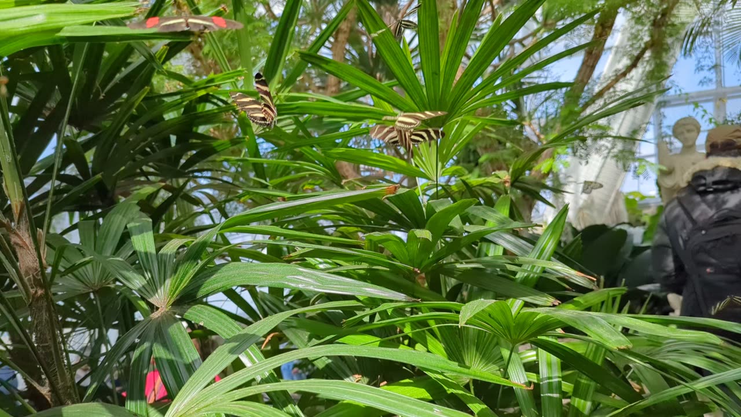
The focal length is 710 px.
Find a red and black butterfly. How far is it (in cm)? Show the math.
Location: (187, 23)
Opposite edges: (129, 24), (240, 23)
Apparent size = √((240 - 129)² + (24 - 23)²) = 111 px
Real size ≈ 8.0 cm
Depth = focal length × real size / apparent size = 710 × 8.0 / 111 = 51.2 cm
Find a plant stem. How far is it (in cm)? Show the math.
Location: (505, 375)
Opposite edges: (496, 408), (513, 344)
Apparent size = √((513 - 496)² + (408 - 344)²) = 66 px
Real size ≈ 7.4 cm
Depth = focal length × real size / apparent size = 710 × 7.4 / 66 = 79.6 cm
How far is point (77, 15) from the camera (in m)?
0.545
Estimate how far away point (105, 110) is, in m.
1.056
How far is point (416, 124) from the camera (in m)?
0.805
